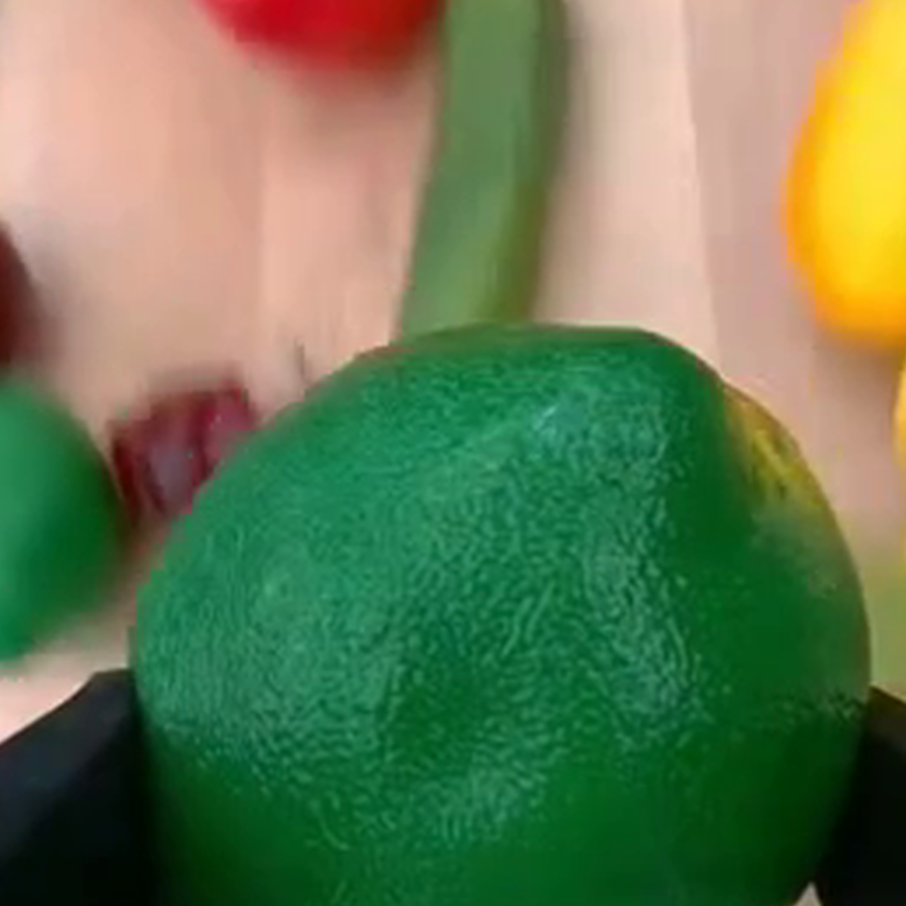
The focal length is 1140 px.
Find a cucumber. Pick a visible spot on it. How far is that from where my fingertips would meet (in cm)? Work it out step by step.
Where the fingertips would meet: pixel (474, 737), depth ~ 11.0 cm
Cucumber: pixel (505, 61), depth ~ 31.0 cm
Forward = object depth - fingertip depth = 31.0 - 11.0 = 20.0 cm
Right of the fingertips ~ 2.7 cm
Down from the fingertips ~ -15.0 cm
Total distance = sqrt(forward**2 + right**2 + down**2) = sqrt(20.0**2 + 2.7**2 + (-15.0)**2) = 25.1 cm
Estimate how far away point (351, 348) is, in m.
0.35
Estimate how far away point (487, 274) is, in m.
0.30
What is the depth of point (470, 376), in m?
0.09
